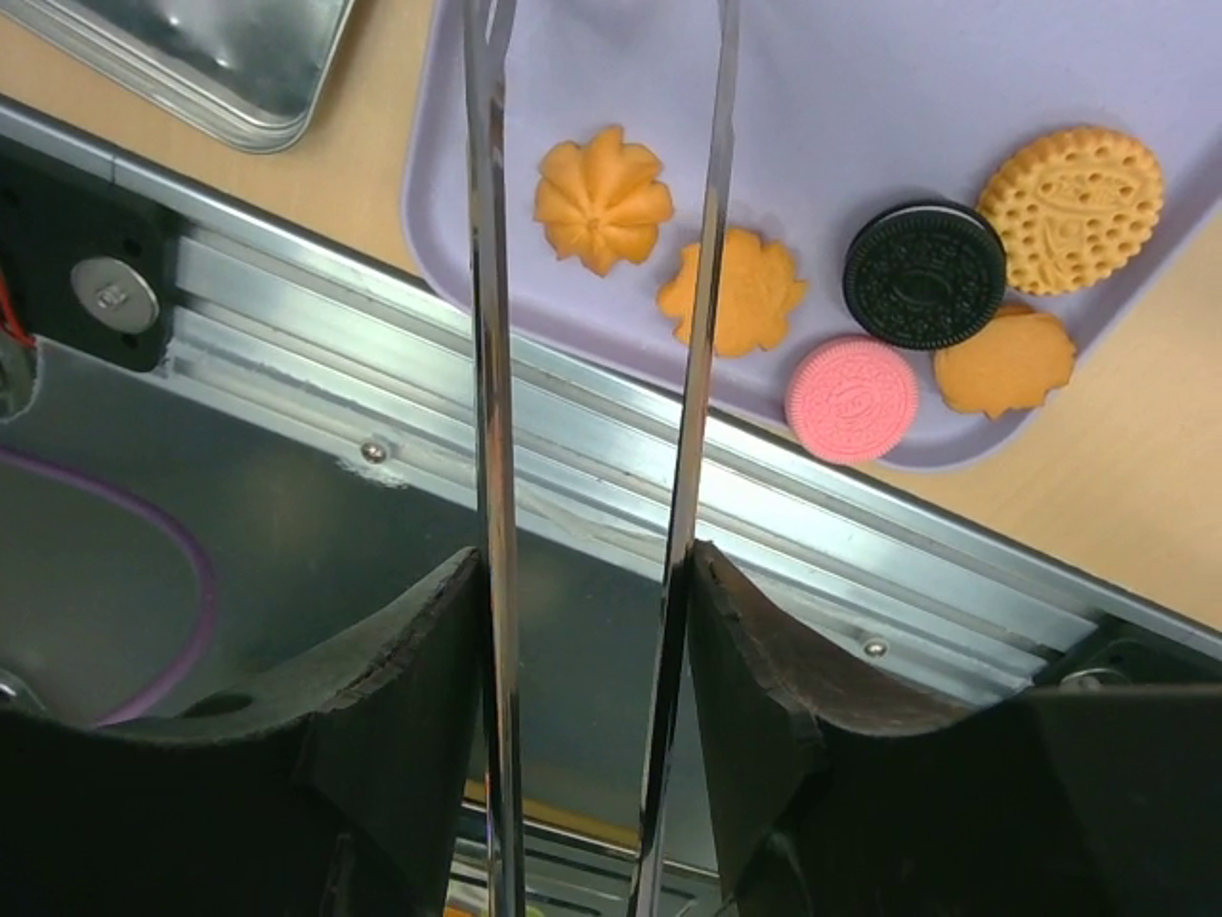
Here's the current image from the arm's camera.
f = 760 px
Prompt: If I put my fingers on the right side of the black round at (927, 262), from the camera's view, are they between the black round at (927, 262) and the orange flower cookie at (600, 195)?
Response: no

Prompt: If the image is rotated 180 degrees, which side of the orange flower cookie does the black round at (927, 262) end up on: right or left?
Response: left

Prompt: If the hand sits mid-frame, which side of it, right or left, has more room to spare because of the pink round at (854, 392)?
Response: left

